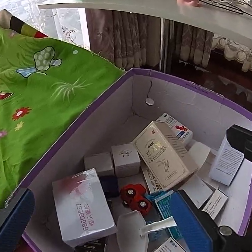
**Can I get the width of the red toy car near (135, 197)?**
3.4 centimetres

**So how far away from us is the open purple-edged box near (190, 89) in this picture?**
28.4 centimetres

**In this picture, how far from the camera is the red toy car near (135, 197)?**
26.1 centimetres

